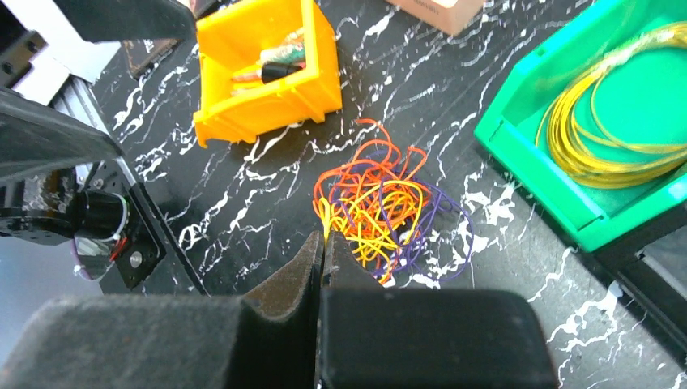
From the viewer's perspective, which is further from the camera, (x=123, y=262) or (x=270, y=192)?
(x=123, y=262)

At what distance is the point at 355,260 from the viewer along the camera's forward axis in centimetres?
10.6

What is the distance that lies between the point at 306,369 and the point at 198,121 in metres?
0.34

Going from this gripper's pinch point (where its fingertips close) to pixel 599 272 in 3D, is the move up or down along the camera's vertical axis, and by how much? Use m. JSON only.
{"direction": "down", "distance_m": 0.037}

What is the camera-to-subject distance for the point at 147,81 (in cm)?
52.4

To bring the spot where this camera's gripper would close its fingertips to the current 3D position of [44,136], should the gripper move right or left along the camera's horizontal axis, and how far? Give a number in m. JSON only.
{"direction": "left", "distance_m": 0.103}

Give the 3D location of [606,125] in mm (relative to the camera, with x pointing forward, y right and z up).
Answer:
(269, 203, 56)

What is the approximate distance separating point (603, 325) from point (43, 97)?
32.75 inches

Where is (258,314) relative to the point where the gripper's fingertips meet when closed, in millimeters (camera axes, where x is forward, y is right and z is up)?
(-108, -2, 4)

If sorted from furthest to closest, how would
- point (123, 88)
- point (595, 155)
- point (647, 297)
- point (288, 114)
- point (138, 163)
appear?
point (123, 88)
point (138, 163)
point (288, 114)
point (595, 155)
point (647, 297)

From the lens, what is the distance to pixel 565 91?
0.906 ft

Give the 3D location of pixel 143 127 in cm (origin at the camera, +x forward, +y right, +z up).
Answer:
(50.4, -29.0, 10.2)

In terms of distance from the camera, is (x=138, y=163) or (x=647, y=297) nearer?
(x=647, y=297)

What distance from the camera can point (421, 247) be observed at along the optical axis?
30.9cm

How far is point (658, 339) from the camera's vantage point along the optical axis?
234 millimetres

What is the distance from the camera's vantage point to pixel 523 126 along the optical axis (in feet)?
0.96

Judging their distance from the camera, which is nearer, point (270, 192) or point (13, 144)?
point (13, 144)

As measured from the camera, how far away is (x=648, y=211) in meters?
0.20

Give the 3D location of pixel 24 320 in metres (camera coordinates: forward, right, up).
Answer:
(0.517, -0.475, -0.182)

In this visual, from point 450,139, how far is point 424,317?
1.012ft

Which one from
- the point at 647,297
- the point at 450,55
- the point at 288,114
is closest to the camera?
the point at 647,297

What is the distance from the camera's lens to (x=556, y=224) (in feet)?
0.89

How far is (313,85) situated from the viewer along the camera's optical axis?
12.45 inches

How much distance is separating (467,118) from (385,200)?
105mm

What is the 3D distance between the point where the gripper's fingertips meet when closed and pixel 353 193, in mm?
189

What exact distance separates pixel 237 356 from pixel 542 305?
28.8 centimetres

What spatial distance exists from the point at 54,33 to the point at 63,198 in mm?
351
